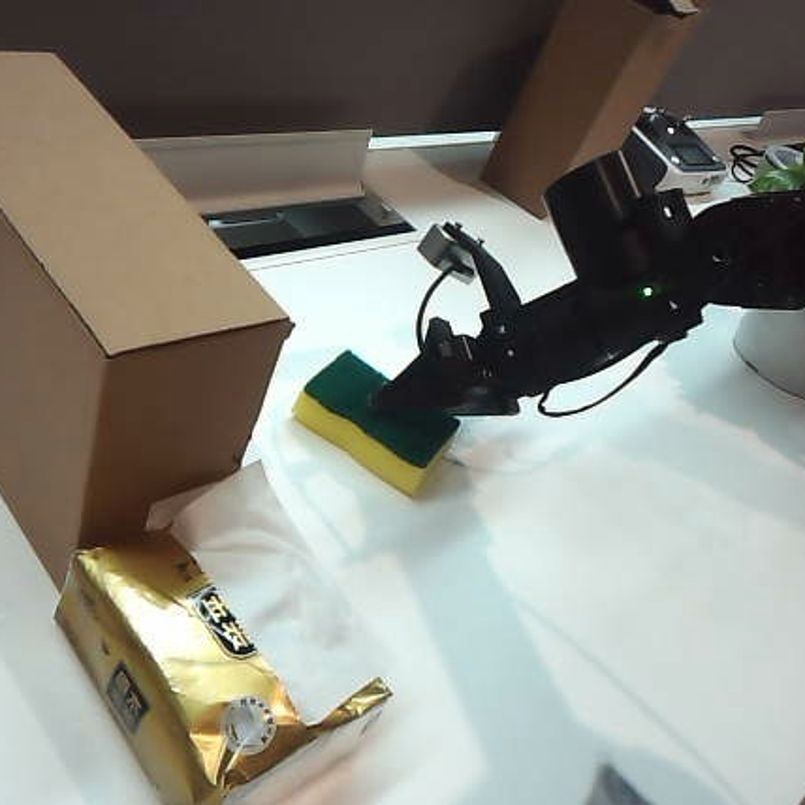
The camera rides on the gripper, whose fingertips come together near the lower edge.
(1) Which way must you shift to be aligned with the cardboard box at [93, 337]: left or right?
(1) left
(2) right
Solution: 1
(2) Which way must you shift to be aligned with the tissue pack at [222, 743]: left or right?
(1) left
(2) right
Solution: 1
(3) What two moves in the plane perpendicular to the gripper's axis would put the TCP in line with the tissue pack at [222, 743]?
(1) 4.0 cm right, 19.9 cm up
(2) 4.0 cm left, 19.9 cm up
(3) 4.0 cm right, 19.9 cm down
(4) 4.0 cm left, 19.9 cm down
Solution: 4
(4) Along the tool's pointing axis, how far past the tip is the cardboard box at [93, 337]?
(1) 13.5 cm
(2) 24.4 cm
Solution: 2
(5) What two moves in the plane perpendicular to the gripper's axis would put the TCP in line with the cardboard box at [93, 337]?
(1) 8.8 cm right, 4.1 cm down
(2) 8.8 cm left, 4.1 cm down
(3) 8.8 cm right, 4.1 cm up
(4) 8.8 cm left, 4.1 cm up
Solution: 2
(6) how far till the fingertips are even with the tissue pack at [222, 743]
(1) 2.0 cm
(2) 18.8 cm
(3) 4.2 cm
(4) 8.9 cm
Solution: 2
